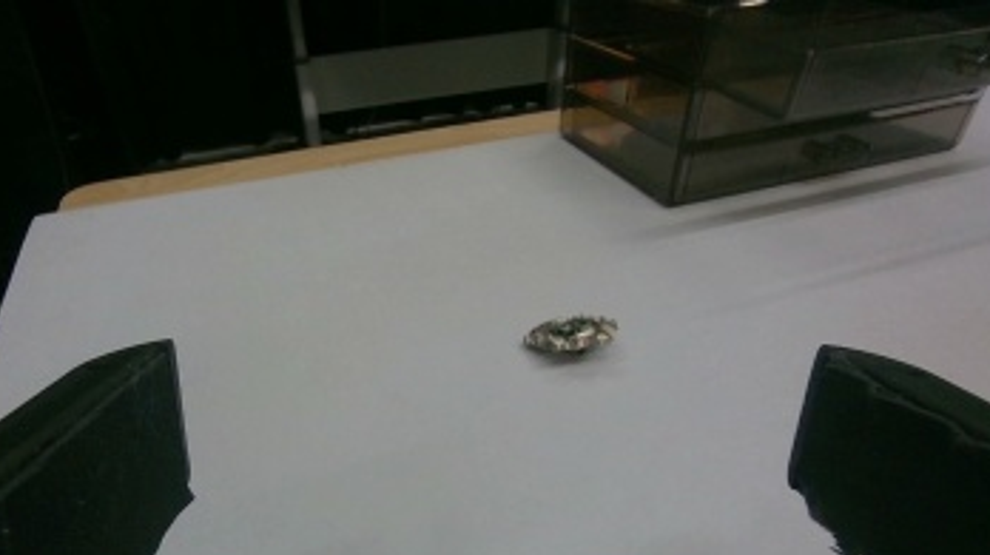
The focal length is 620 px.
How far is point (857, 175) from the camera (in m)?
0.40
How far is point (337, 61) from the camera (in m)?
1.67
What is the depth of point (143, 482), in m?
0.08
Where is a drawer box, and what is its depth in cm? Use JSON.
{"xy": [797, 86], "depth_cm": 27.3}
